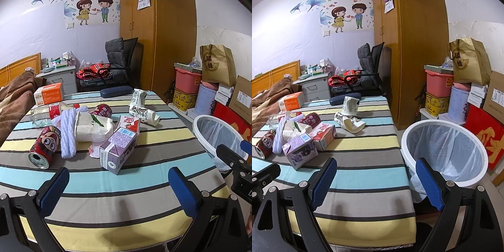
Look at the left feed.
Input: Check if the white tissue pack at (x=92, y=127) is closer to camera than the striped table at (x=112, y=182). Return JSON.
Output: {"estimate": false}
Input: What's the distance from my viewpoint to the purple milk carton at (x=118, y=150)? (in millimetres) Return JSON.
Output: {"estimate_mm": 177}
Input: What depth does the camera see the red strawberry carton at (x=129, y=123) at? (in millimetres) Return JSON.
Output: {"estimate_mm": 272}
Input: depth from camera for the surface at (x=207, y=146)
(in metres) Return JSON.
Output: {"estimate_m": 0.252}
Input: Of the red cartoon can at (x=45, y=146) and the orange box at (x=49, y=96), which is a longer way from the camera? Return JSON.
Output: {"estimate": "orange box"}
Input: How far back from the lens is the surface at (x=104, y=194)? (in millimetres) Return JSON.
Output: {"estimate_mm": 164}
